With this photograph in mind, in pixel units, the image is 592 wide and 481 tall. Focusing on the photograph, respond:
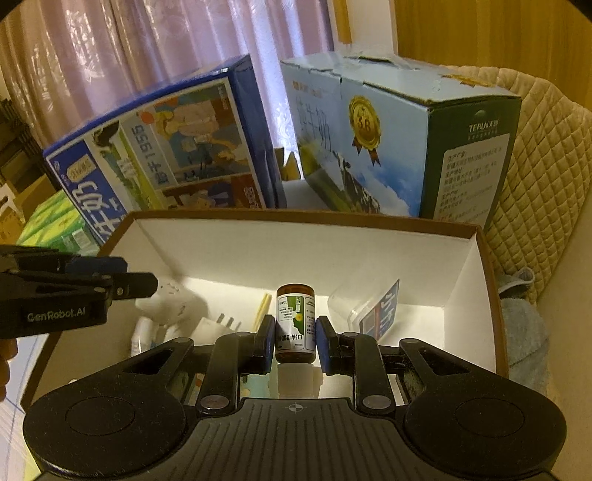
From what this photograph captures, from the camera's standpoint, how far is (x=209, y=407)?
0.055 meters

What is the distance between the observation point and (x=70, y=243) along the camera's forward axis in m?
0.311

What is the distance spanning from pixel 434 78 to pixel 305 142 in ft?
0.670

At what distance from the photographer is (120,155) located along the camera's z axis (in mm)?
228

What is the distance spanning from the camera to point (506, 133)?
152 millimetres

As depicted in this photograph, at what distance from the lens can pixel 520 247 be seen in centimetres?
39.6

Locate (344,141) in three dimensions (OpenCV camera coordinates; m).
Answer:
(0.046, -0.106, 0.235)

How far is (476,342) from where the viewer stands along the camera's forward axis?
0.478 ft

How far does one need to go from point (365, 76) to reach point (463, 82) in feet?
0.252

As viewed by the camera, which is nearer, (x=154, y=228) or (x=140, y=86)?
(x=154, y=228)

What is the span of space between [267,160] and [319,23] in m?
0.915

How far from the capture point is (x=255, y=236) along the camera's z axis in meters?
0.231

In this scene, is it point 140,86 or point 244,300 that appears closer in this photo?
point 244,300

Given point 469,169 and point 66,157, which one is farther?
point 66,157

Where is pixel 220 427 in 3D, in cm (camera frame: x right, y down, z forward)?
(-1.5, 3.5, 4.8)

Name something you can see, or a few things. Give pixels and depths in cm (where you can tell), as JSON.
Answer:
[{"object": "small brown medicine bottle", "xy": [295, 326], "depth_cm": 12.8}, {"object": "blue card", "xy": [386, 312], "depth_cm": 20.0}, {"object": "white plug adapter", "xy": [174, 303], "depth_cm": 26.3}, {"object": "quilted beige cushion", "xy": [537, 178]}, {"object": "pale stick", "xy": [262, 309]}, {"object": "open white box", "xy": [296, 244], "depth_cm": 22.5}]

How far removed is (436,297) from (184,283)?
278 millimetres

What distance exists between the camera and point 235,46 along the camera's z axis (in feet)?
2.689
